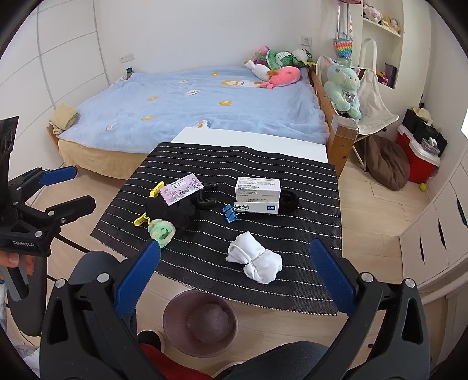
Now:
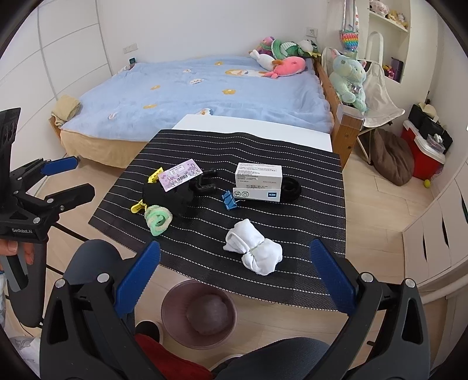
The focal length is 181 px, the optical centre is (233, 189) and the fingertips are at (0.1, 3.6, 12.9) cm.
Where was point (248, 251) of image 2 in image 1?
[250, 261]
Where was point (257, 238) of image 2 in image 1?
[258, 249]
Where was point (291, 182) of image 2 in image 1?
[289, 194]
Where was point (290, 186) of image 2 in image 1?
[288, 198]
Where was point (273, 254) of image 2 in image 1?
[273, 263]
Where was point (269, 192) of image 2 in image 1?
[268, 205]
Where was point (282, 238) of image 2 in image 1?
[281, 248]
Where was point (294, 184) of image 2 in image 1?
[291, 197]
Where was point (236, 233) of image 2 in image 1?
[238, 244]
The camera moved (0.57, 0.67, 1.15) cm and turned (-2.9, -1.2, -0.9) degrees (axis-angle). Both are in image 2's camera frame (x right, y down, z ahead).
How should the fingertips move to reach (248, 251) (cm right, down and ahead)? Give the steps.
In image 1: (250, 261)
Lens distortion: small
With the camera's turn undone = (250, 261) rotated by (2.9, 1.2, 0.9) degrees = (252, 251)
Parallax in x = 252 - 248 = 4 px, too small to triangulate
Depth ≈ 19.6 cm
Right of the camera ≈ 1.7 cm
Down from the camera ≈ 7.0 cm
Offset = (right, down, depth) - fingertips = (1.7, 7.0, 19.6) - (0.1, 3.6, 12.9) = (1.6, 3.4, 6.7) cm
If I closed now, would that point be between the fingertips? no
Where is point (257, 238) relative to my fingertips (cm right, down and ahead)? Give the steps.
In image 1: (258, 249)
Lens distortion: small
With the camera's turn undone = (258, 249) rotated by (2.9, 1.2, 0.9) degrees = (261, 240)
Parallax in x = 261 - 257 = 4 px, too small to triangulate
Depth ≈ 20.0 cm
Right of the camera ≈ 2.7 cm
Down from the camera ≈ 5.6 cm
Offset = (right, down, depth) - fingertips = (2.7, 5.6, 20.0) - (0.1, 3.6, 12.9) = (2.6, 2.0, 7.1) cm
If I closed now, would that point be between the fingertips? no
